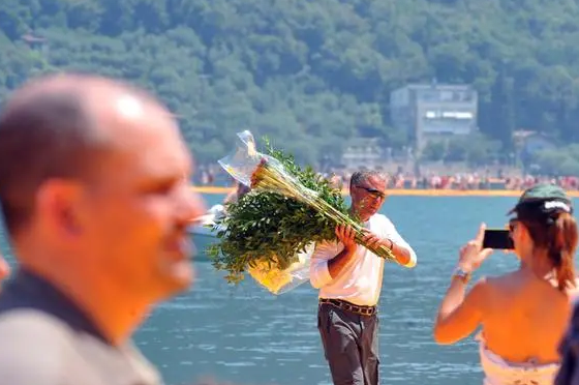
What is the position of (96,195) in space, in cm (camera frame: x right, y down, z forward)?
(-23, 0, 423)

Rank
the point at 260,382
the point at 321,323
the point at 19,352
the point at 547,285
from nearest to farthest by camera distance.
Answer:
the point at 19,352, the point at 547,285, the point at 321,323, the point at 260,382

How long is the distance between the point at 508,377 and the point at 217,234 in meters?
9.71

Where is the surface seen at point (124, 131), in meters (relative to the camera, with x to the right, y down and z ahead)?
(-0.19, -0.07, 4.24)

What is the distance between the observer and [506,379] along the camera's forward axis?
1038 cm

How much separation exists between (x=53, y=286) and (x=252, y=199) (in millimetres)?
15597

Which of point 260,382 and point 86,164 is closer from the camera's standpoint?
point 86,164

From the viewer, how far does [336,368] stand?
19.8m

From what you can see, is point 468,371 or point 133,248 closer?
point 133,248

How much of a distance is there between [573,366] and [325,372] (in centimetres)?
4046

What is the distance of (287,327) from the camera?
208 ft

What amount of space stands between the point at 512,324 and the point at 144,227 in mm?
6144

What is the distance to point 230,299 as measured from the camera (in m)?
79.6

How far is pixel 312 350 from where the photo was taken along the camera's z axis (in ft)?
176

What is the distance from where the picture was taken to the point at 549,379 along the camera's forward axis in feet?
34.0

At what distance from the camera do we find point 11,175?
4.24m

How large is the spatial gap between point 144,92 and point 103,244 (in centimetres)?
31

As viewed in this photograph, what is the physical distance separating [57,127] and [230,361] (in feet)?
155

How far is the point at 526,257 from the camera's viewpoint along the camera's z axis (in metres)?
10.4

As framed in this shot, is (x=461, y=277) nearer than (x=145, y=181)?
No

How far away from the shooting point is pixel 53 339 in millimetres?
4066

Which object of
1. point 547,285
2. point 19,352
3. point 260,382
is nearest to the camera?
point 19,352

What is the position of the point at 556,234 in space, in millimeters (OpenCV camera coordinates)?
(766, 120, 10308)
